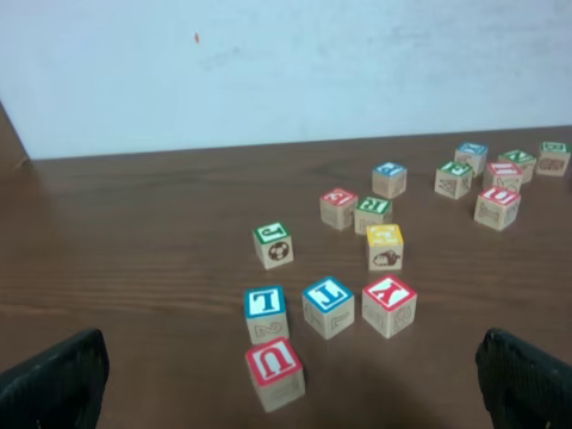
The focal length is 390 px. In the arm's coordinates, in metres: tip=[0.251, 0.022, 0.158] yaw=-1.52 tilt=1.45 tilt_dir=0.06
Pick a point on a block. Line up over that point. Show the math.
Block: pixel (274, 364)
Going straight down, the gripper lands: below the picture
Error right in the picture ~ -0.021 m
Error up in the picture ~ 0.096 m
Picture right, in the arm's axes = (cos(yaw), sin(yaw)) = (cos(-1.52), sin(-1.52)) = (0.051, -0.999)
Picture up, in the arm's axes = (-sin(yaw), cos(yaw)) = (0.999, 0.051)
Move = error right * picture right + error up * picture up = -0.021 * (0.051, -0.999) + 0.096 * (0.999, 0.051) = (0.095, 0.026) m
Goal = tip + move = (0.251, 0.022) + (0.095, 0.026) = (0.346, 0.048) m
Length of the move = sqrt(0.095**2 + 0.026**2) = 0.098 m
Lined up already (within 0.02 m)? 0.098 >= 0.02, so no
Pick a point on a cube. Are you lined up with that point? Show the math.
Cube: pixel (390, 298)
Going straight down, the gripper lands: below the picture
Error right in the picture ~ 0.064 m
Error up in the picture ~ 0.146 m
Picture right, in the arm's axes = (cos(yaw), sin(yaw)) = (cos(-1.52), sin(-1.52)) = (0.051, -0.999)
Picture up, in the arm's axes = (-sin(yaw), cos(yaw)) = (0.999, 0.051)
Move = error right * picture right + error up * picture up = 0.064 * (0.051, -0.999) + 0.146 * (0.999, 0.051) = (0.149, -0.056) m
Goal = tip + move = (0.251, 0.022) + (0.149, -0.056) = (0.400, -0.034) m
Length of the move = sqrt(0.149**2 + (-0.056)**2) = 0.159 m
Lined up (within 0.02 m)? 0.159 >= 0.02, so no
